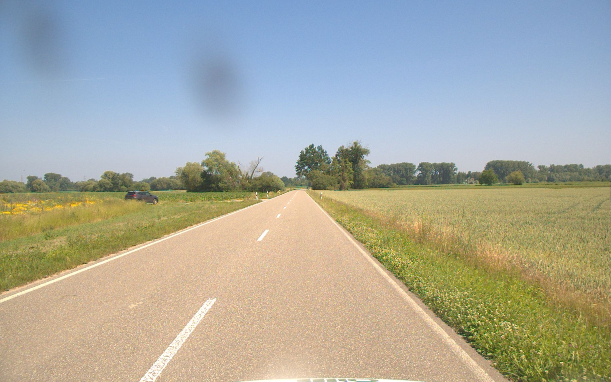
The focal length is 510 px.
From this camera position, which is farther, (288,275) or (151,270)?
(151,270)

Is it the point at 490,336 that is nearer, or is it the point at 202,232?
the point at 490,336

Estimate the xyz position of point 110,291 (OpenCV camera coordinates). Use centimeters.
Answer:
(-298, 147, 767)

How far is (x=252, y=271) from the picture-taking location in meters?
9.52

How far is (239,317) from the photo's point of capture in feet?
20.3

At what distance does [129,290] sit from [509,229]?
48.1 ft

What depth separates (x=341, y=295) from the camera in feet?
24.4

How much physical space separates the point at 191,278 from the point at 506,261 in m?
5.74

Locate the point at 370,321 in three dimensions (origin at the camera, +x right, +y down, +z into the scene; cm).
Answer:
(71, 150, 609)

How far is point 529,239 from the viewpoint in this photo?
50.0ft

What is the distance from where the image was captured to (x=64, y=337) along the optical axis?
17.4 feet

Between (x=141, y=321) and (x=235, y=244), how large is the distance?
8.21 metres

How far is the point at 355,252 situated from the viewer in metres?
12.5

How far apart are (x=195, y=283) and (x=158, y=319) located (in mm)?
2351

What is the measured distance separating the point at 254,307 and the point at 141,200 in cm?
5281

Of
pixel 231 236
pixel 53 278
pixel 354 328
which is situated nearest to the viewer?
pixel 354 328

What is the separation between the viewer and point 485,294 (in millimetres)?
6483

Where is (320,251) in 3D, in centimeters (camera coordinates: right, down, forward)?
(25, 149, 1268)

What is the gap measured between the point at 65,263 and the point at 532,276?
8.45 meters

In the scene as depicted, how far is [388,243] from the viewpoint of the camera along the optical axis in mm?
12524

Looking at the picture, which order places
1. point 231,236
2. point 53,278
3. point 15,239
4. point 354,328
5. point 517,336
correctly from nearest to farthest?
1. point 517,336
2. point 354,328
3. point 53,278
4. point 231,236
5. point 15,239

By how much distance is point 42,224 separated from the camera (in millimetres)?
25990
